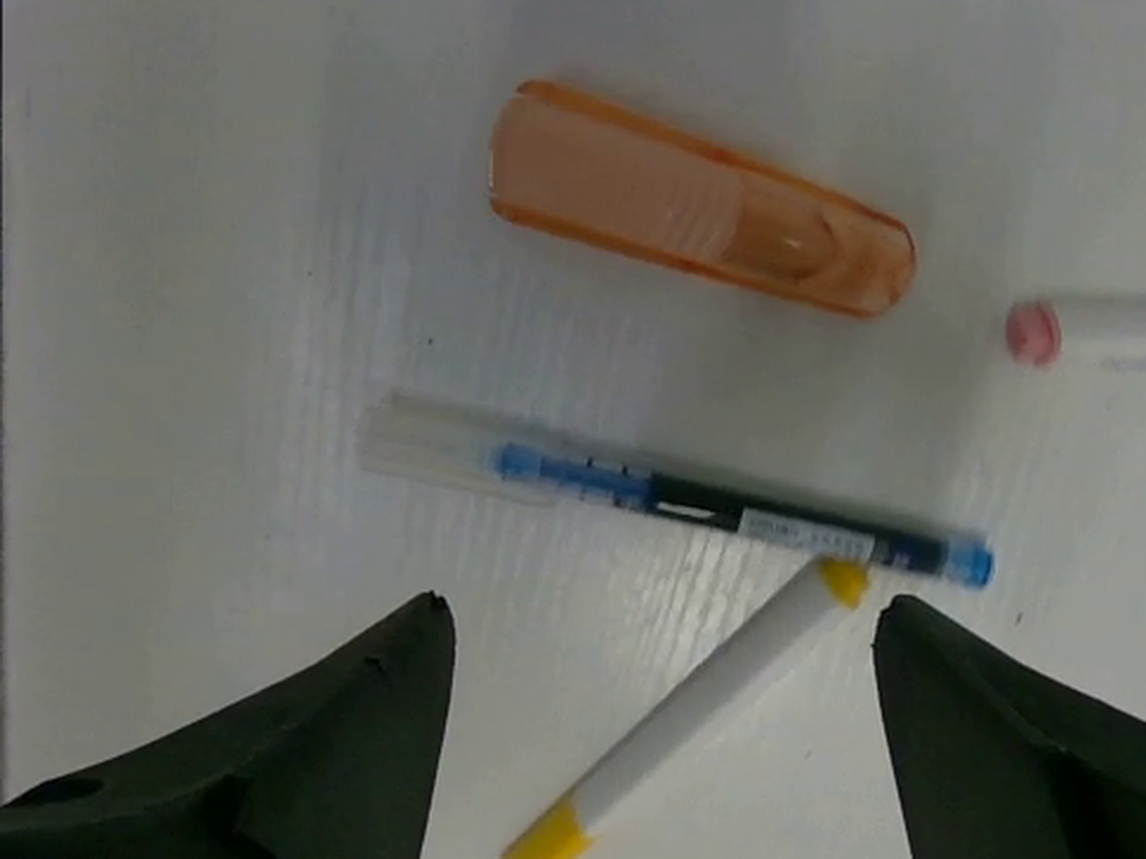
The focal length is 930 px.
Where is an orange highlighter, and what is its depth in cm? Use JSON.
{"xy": [699, 206], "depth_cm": 17.9}
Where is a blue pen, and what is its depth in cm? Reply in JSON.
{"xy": [687, 501], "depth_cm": 20.1}
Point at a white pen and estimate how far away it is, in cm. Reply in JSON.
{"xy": [675, 732], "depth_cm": 21.9}
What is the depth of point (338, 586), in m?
0.215
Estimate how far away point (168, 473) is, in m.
0.208
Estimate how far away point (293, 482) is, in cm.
20.8
